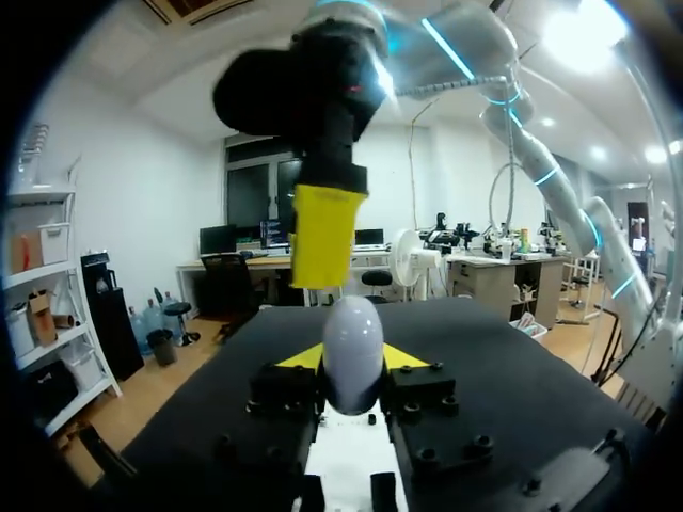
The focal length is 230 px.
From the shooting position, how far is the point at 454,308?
1.929ft

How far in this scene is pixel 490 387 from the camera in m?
0.25

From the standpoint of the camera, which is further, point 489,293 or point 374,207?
point 374,207

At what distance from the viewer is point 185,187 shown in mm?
2194

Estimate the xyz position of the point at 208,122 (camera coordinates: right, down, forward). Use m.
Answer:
(-1.796, -1.744, 1.993)

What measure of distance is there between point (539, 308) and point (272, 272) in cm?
265.5

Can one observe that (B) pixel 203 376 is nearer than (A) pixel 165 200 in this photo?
Yes

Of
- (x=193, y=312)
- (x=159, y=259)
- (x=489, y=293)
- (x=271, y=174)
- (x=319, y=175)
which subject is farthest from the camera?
(x=271, y=174)

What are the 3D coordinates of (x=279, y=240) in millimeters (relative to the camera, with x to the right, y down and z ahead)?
(-856, -240, 2557)

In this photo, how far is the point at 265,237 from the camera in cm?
254.0

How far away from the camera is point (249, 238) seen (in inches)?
117.17

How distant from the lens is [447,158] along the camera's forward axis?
2.56 metres

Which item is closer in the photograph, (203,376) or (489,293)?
(203,376)

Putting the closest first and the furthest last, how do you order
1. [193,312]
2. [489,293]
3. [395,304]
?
[395,304], [489,293], [193,312]

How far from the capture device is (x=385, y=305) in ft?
2.23

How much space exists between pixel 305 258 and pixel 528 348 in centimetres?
46.2

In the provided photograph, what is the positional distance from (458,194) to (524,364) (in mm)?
2786

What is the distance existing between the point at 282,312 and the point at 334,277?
60.2 centimetres

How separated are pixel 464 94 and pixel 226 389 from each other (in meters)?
3.02

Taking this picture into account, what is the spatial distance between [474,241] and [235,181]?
3343 millimetres

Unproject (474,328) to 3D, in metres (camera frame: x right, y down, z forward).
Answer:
(0.286, 0.157, 0.452)

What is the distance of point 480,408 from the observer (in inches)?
8.37

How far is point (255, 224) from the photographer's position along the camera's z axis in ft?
9.77
